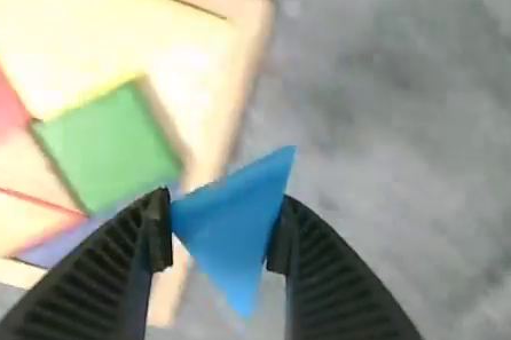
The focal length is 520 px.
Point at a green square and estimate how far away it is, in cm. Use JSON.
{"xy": [108, 147], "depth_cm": 16.9}
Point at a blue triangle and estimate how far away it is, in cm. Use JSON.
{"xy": [222, 221], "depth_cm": 12.1}
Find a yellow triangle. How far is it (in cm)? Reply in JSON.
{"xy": [70, 32], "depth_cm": 16.3}
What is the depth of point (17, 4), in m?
0.161
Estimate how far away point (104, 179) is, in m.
0.172
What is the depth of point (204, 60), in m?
0.167
